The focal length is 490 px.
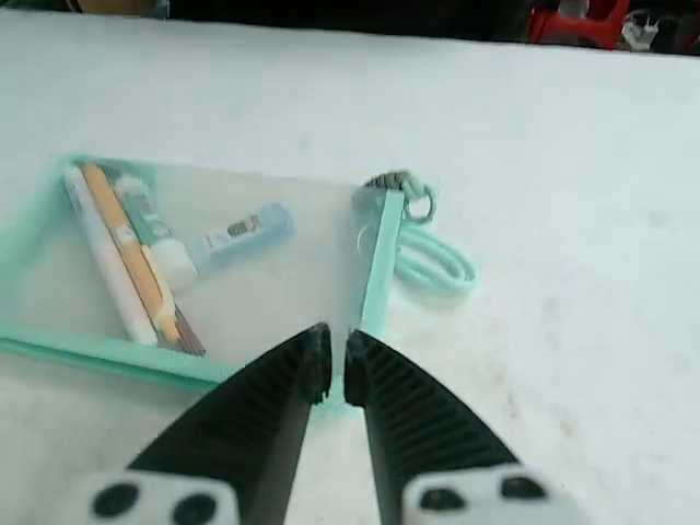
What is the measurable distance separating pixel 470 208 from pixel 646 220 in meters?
0.114

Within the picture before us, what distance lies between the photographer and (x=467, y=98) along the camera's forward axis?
396 millimetres

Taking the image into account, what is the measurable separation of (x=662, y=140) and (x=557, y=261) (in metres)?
0.160

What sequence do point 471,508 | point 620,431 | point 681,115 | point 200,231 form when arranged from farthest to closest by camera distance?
point 681,115 > point 200,231 > point 620,431 > point 471,508

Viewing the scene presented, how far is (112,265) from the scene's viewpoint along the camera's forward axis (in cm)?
26.3

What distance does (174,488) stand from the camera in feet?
0.251

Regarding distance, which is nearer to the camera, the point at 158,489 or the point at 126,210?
the point at 158,489

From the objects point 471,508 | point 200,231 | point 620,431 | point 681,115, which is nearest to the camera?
point 471,508

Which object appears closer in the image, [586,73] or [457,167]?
[457,167]

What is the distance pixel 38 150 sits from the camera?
344 millimetres

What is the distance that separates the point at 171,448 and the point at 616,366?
0.238 m

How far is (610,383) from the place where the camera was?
25.2 cm

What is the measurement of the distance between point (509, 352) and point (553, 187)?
0.137m

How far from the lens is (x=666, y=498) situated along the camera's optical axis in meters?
0.219

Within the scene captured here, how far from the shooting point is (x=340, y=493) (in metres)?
0.216

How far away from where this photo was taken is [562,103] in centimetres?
39.7

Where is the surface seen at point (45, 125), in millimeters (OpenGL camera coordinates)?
(-230, 100, -360)

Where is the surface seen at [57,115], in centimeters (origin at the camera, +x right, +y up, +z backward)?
(-22.6, 11.0, -36.8)

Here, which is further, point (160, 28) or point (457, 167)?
point (160, 28)

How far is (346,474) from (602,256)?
200 millimetres

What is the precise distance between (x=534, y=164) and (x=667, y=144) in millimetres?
109

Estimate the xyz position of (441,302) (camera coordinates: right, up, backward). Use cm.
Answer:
(4.6, -2.2, -27.9)

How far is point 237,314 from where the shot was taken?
269 mm
